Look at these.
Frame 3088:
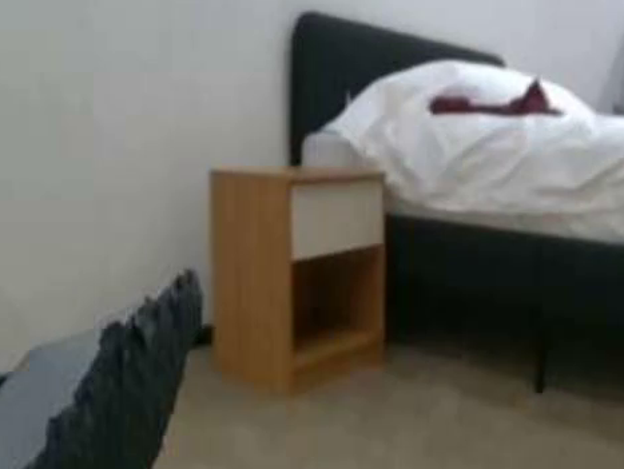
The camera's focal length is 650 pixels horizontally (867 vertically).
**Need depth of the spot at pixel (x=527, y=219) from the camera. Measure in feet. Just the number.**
5.7

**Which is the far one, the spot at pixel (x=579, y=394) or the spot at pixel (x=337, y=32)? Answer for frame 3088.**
spot at pixel (x=337, y=32)

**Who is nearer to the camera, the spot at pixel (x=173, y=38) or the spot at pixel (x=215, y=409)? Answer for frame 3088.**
spot at pixel (x=215, y=409)

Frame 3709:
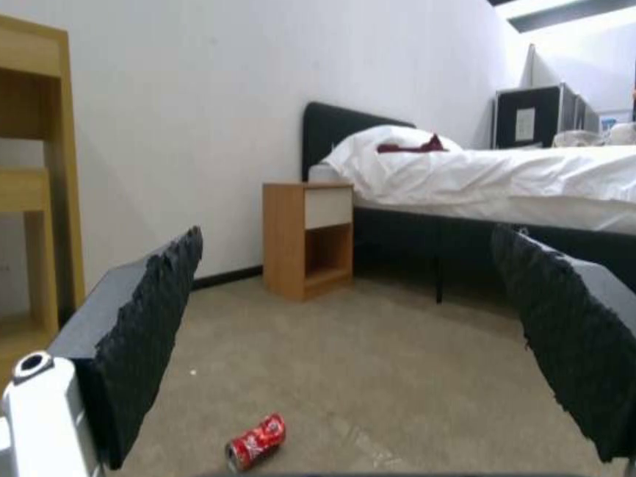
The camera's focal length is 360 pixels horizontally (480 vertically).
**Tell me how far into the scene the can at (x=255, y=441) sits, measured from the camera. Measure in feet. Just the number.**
2.6

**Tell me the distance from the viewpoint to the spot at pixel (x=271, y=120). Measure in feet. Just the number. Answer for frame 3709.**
7.5

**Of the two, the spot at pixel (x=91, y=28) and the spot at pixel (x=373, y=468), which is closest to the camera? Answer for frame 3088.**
spot at pixel (x=373, y=468)

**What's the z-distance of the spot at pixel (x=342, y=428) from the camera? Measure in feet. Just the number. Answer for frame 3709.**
3.0

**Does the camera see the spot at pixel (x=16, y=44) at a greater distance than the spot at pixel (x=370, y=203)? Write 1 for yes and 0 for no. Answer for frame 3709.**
0

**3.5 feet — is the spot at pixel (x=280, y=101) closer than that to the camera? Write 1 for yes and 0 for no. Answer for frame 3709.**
0

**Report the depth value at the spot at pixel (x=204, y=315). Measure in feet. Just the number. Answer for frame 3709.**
5.4

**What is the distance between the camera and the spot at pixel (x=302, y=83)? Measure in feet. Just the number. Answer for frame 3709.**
8.0

